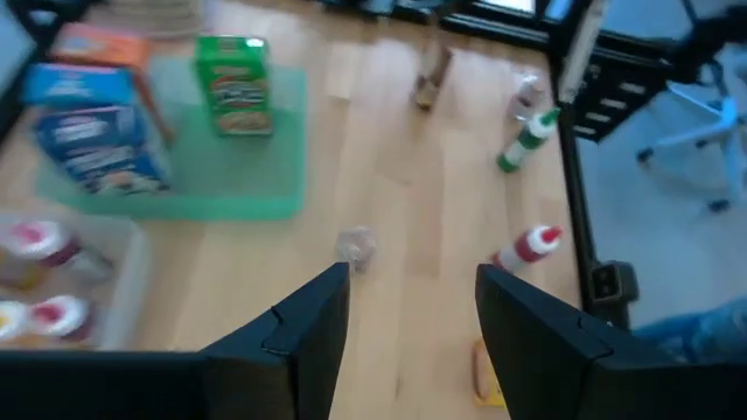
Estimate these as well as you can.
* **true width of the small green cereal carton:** 7.2 centimetres
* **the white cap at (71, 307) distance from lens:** 29.1 centimetres
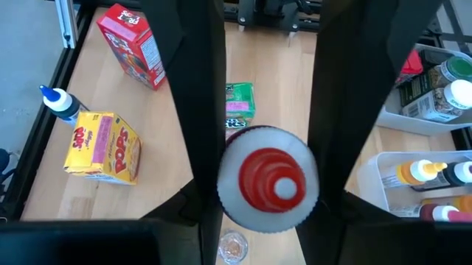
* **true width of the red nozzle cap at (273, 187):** 1.5 centimetres
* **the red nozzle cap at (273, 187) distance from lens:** 5.4 centimetres
